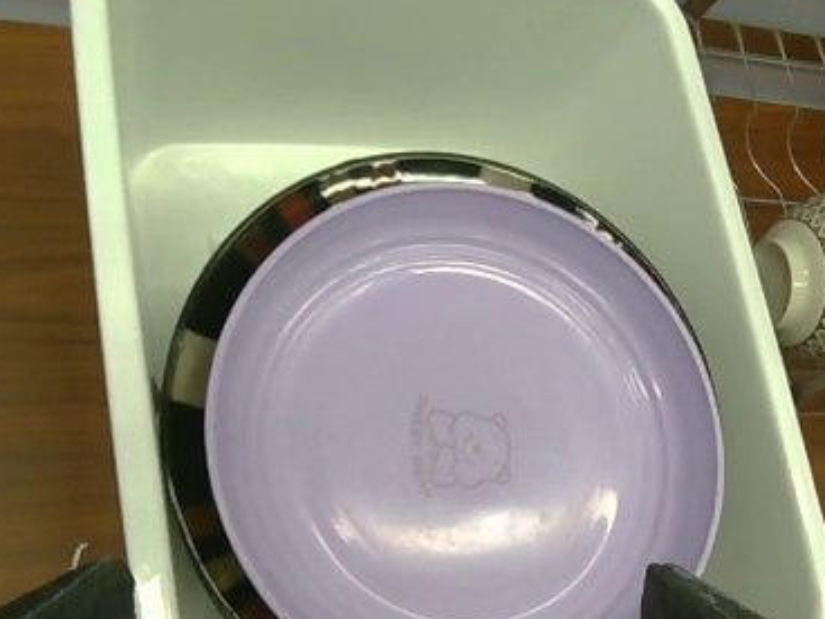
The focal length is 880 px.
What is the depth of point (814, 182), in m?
0.68
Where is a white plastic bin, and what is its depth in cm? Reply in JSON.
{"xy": [263, 41], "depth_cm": 40.2}
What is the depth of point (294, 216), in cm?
33.2
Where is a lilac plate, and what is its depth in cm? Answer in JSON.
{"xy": [460, 411], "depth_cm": 34.2}
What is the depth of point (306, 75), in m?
0.43
